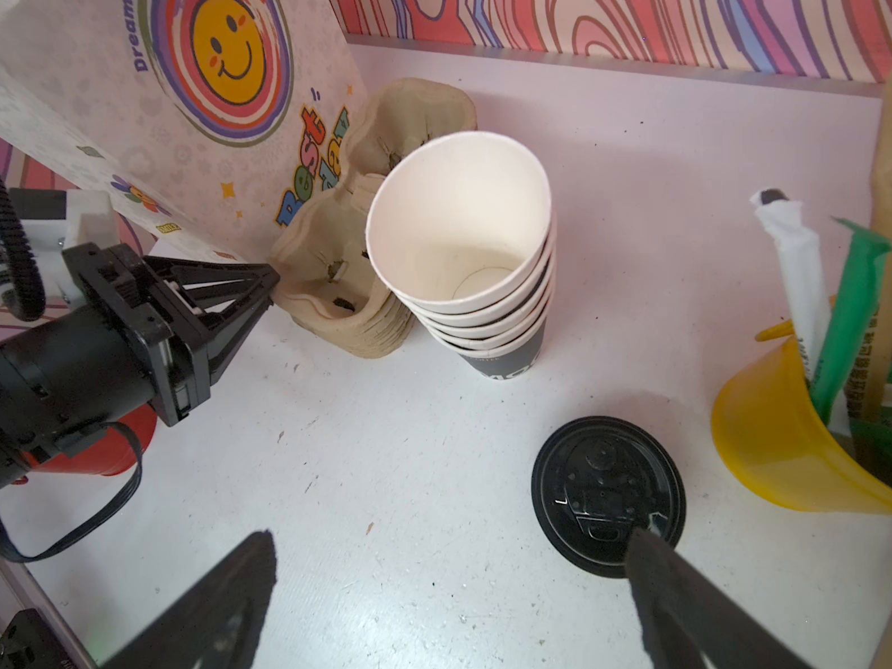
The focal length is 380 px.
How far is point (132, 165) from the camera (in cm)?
23.3
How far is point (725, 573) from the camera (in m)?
0.25
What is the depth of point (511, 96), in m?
0.44
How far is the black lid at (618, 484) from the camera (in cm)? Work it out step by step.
Actual span ≈ 9.2 cm
Opposite edges: (545, 532), (667, 454)
Apparent span = √((667 - 545)² + (532 - 454)²) = 145 px
Depth = focal length · actual span / apparent span = 380 · 9.2 / 145 = 24.1 cm
